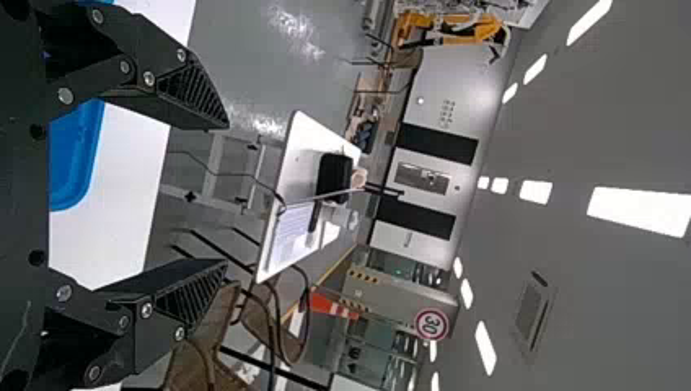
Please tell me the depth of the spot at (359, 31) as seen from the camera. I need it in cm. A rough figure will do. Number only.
406
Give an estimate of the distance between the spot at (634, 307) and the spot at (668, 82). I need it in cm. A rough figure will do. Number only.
175
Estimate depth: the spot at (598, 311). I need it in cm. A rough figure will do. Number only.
275
